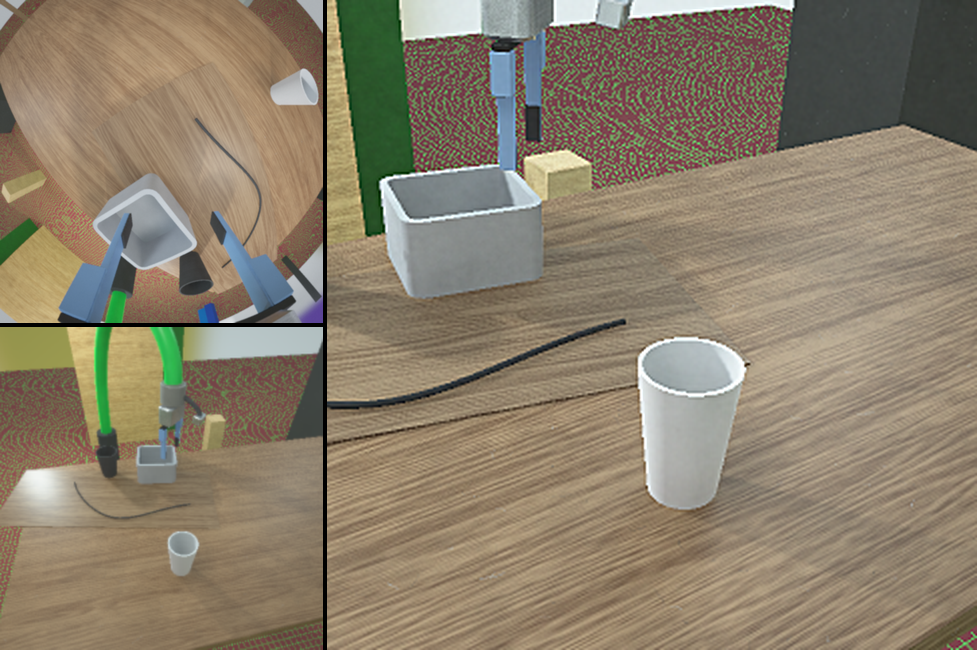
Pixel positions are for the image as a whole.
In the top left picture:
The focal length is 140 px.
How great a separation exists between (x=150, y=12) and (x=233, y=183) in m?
0.431

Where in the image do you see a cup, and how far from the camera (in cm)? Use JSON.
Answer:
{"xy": [193, 273], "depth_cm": 22.4}

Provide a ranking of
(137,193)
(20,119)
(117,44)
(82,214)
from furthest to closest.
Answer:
(82,214) → (20,119) → (117,44) → (137,193)

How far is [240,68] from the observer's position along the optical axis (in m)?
0.228

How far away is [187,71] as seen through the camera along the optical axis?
23.1 cm

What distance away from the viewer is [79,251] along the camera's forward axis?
1.271 meters

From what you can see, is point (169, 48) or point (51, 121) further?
point (51, 121)

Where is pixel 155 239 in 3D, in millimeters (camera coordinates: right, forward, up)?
(-13, 284, -173)

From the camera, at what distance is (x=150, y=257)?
236mm

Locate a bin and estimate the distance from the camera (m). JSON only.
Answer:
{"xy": [149, 223], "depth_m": 0.281}

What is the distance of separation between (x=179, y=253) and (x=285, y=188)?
325mm

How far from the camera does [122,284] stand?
0.336 m

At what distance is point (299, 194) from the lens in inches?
11.33

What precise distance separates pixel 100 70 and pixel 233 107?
27.2 centimetres

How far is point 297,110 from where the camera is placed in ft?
0.796

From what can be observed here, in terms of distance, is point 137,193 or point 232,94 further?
point 232,94

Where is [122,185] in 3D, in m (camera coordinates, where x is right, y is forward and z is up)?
(-0.077, 0.270, -0.047)

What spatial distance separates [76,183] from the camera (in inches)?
10.58

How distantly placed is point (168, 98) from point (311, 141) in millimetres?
448
